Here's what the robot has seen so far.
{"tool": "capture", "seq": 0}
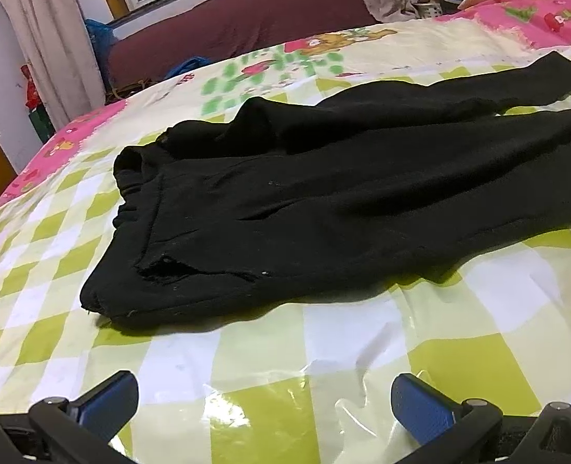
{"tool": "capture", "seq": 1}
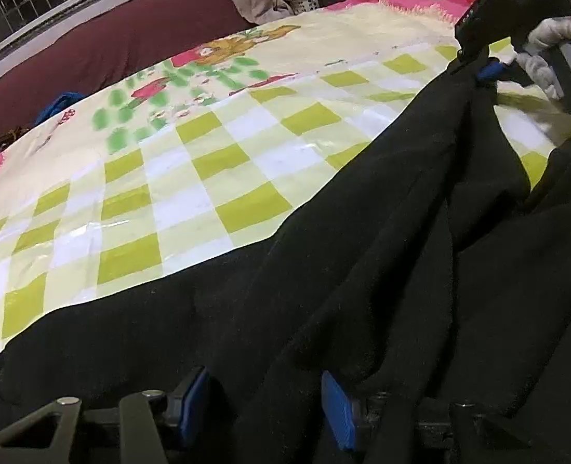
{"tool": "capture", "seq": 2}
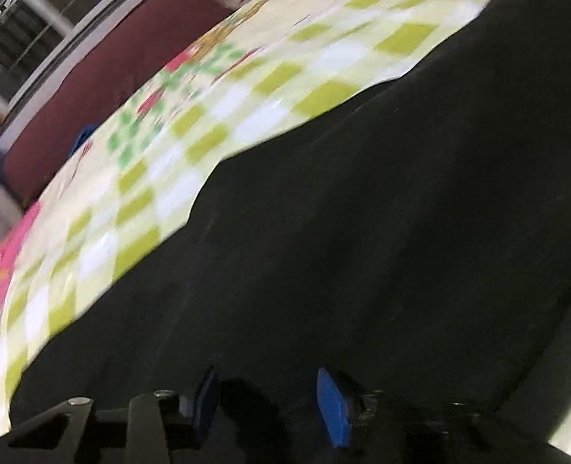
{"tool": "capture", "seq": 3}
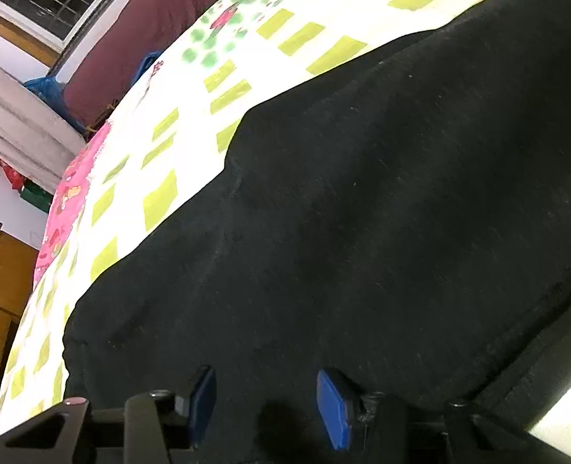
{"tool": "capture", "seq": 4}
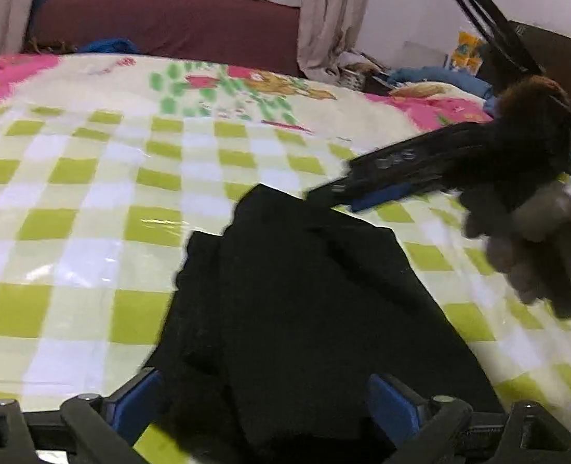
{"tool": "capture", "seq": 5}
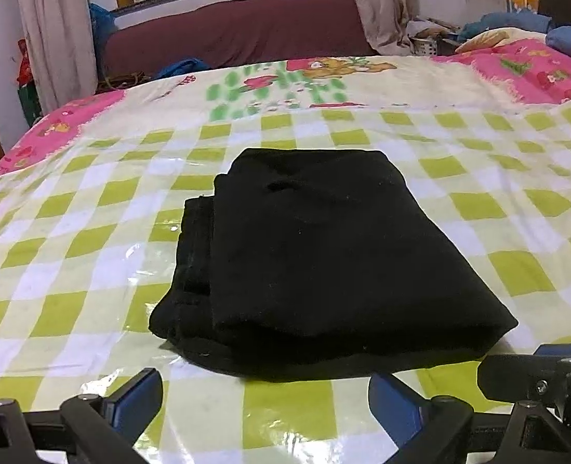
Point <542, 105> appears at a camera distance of 29.6 in.
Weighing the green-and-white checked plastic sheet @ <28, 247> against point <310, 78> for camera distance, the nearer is the green-and-white checked plastic sheet @ <28, 247>.
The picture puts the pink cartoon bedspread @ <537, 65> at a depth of 34.1 in.
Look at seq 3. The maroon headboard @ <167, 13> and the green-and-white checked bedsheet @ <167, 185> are 76.7 in apart.
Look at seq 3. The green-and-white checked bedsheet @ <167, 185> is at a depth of 15.1 in.
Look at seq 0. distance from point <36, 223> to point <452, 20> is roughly 46.5 in
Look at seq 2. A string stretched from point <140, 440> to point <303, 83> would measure 14.7 in.
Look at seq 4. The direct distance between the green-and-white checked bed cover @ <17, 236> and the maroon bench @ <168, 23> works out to 82.4 in.
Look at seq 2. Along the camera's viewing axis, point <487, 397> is 4.3 in out.
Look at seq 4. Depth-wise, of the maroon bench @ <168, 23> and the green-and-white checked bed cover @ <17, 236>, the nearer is the green-and-white checked bed cover.
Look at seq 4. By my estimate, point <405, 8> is 95.6 in from the camera.
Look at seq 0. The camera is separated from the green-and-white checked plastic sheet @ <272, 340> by 8.8 in.
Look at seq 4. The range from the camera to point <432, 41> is 97.2 in.
